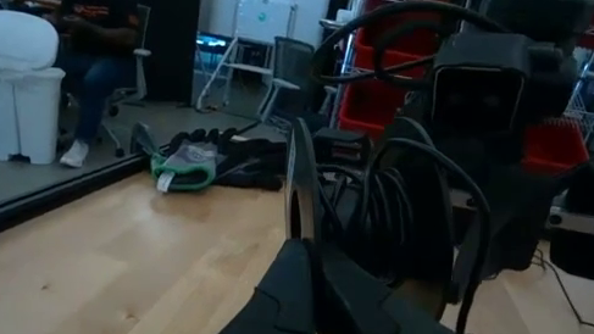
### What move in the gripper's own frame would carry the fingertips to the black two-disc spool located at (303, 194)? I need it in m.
Left by 0.003 meters, up by 0.013 meters, forward by 0.017 meters.

